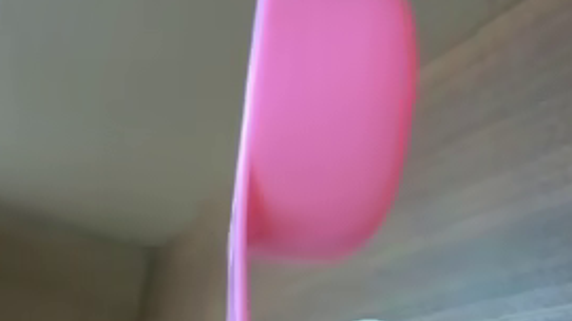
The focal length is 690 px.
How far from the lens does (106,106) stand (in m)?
0.744

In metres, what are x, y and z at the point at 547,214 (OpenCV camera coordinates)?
(0.168, 0.035, 0.446)

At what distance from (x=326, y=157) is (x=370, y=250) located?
1.618 feet

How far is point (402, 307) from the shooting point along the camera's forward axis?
21.34 inches

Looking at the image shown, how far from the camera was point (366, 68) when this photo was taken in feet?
0.404

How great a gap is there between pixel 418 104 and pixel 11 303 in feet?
2.420

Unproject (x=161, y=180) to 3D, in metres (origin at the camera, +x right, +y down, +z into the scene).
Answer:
(-0.168, 0.028, 0.917)

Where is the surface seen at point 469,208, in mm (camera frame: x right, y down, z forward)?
(136, 36, 513)

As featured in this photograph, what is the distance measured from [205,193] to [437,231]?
46.6 cm

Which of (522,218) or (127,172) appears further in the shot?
(127,172)

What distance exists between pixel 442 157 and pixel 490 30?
10.7cm

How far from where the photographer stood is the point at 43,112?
771 millimetres

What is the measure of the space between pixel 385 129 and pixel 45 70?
631 mm

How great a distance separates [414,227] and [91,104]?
0.385m

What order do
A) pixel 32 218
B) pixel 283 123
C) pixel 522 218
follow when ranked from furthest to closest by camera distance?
pixel 32 218
pixel 522 218
pixel 283 123

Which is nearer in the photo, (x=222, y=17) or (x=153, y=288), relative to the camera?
(x=222, y=17)

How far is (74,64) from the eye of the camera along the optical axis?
67.5 centimetres

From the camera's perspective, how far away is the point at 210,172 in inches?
34.51

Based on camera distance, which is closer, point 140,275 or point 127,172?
point 127,172

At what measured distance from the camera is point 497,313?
45.4 cm

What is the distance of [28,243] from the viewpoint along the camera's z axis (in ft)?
3.518

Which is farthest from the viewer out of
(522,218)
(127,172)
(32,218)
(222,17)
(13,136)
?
(32,218)

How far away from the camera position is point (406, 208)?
1.908 ft
